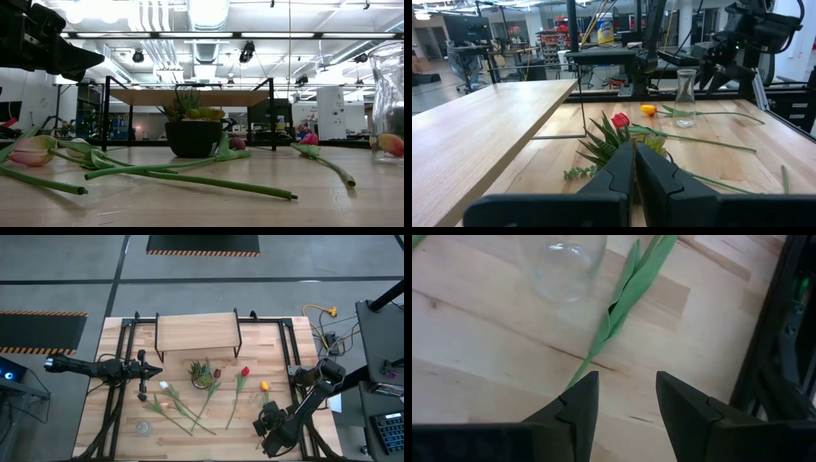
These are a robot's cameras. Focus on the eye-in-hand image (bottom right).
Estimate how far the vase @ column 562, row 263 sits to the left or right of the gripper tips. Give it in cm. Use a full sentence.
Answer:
To be in line with the vase @ column 562, row 263, the fingertips should slide 5.1 cm to the left.
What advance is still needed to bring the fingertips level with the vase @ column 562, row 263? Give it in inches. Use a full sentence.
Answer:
The approach depth from the fingertips to the vase @ column 562, row 263 is about 3.2 in.
